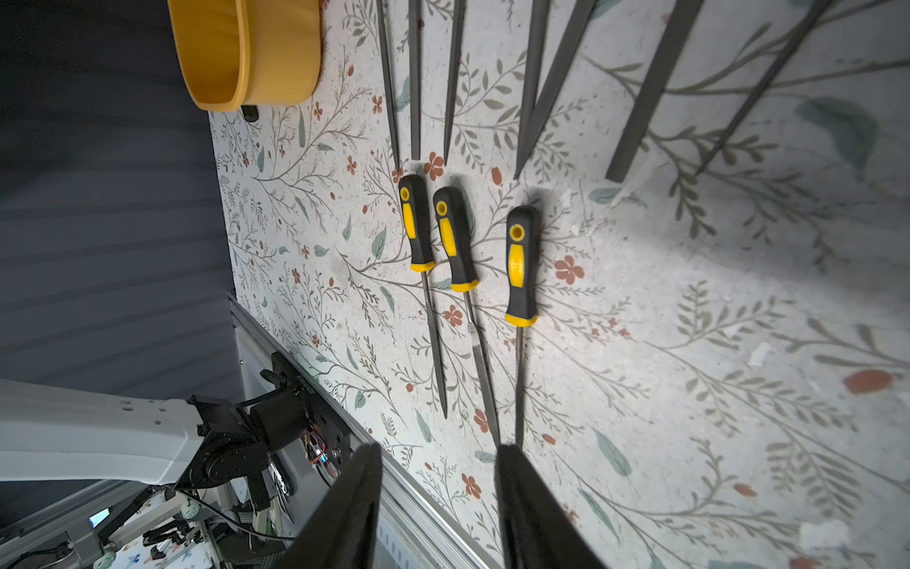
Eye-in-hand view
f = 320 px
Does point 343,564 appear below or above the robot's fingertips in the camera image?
Below
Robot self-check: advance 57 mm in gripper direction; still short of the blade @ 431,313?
Yes
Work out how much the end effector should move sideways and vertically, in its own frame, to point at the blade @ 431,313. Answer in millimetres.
left by 9, then down by 38
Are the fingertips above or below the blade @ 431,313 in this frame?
Below
